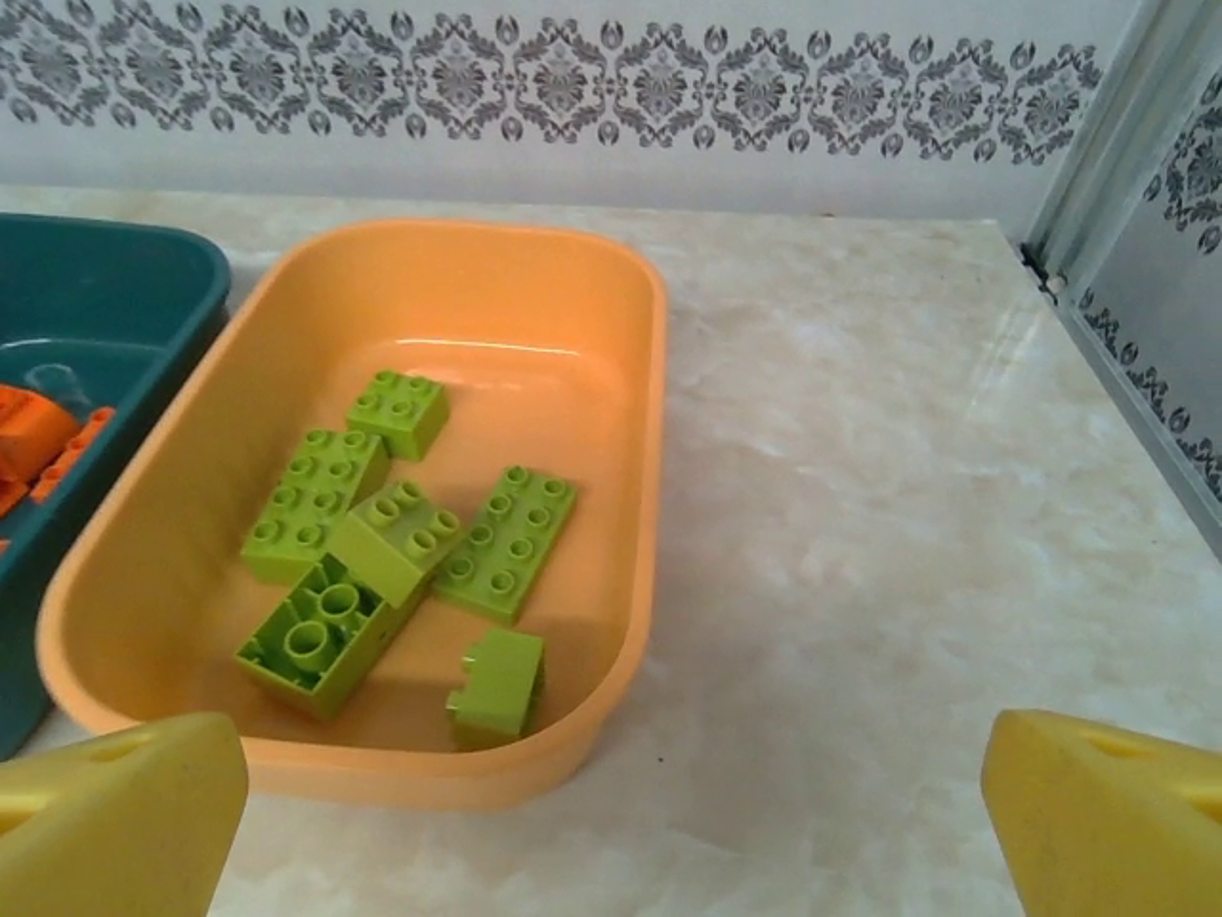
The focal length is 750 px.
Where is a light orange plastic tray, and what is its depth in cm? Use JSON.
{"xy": [541, 323], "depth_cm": 36.3}
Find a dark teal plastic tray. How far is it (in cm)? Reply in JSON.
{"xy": [111, 306], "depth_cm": 34.4}
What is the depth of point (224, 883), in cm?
21.1
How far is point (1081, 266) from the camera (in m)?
0.481
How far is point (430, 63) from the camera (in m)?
0.433
